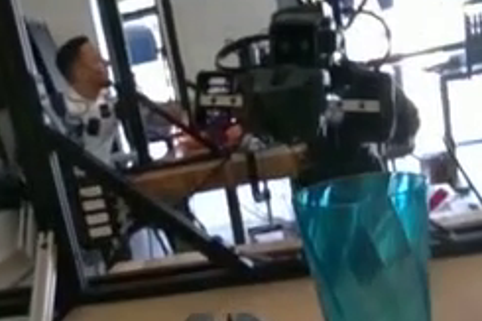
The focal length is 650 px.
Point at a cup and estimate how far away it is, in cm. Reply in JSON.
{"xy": [361, 211], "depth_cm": 42.0}
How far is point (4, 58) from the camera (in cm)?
80.2
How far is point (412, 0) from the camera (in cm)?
392.8
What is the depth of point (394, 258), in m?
0.430
